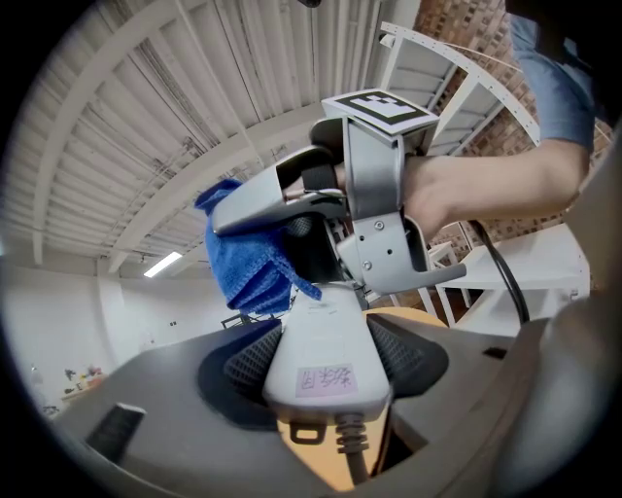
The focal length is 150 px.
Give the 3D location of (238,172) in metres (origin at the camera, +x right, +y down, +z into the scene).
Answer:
(-1.221, -1.117, 1.936)

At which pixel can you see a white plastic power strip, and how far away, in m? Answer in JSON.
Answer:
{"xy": [326, 335], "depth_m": 0.062}

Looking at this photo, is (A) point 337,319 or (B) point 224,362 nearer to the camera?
(B) point 224,362

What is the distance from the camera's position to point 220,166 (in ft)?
4.532

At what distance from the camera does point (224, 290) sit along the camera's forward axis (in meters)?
0.108

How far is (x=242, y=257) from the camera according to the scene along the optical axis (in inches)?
4.17

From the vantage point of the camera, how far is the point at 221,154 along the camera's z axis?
52.88 inches

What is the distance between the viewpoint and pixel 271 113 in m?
1.343

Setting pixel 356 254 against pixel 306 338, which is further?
pixel 356 254

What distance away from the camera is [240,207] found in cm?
9.8

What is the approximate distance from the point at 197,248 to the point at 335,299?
4.064m

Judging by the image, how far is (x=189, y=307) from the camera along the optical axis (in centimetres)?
288.0

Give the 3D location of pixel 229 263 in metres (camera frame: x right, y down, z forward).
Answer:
(-0.072, 0.014, 0.107)

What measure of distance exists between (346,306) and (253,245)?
79 mm

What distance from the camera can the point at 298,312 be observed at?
8.2 centimetres

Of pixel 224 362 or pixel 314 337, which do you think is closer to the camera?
pixel 224 362

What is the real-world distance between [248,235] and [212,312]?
16.159 ft

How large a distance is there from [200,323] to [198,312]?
293mm
